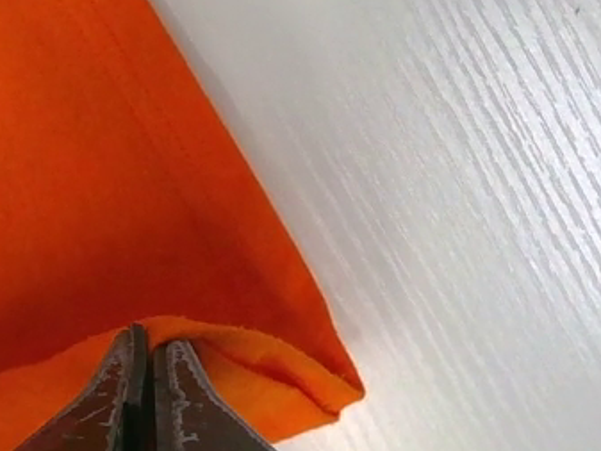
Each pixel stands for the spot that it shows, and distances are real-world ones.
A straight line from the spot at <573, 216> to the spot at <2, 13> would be 6.2 in long.
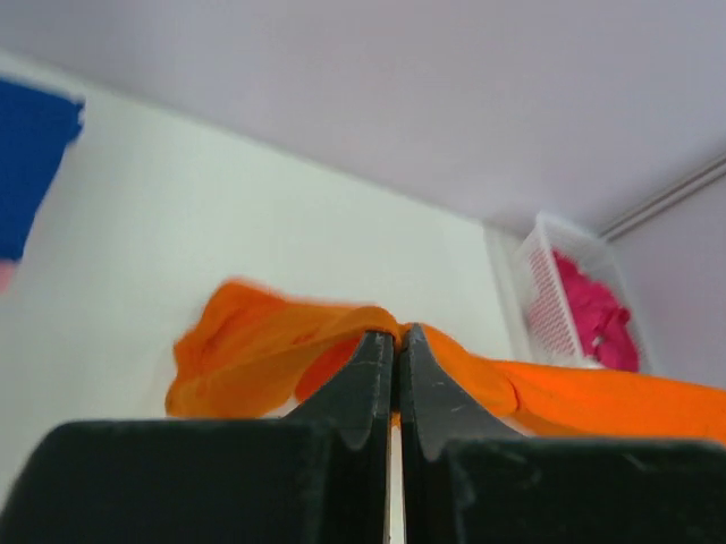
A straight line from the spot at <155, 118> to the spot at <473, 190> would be 20.6 in long.
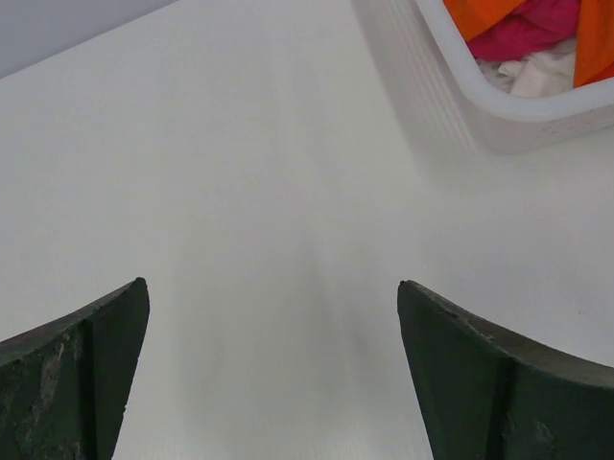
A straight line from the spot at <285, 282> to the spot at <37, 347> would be 9.6 in long.
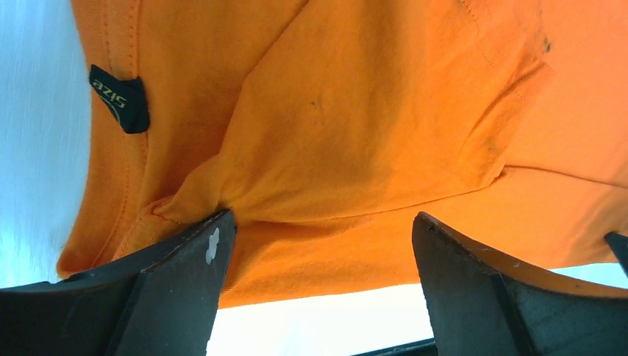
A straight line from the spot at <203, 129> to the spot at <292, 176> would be 1.7 in long.
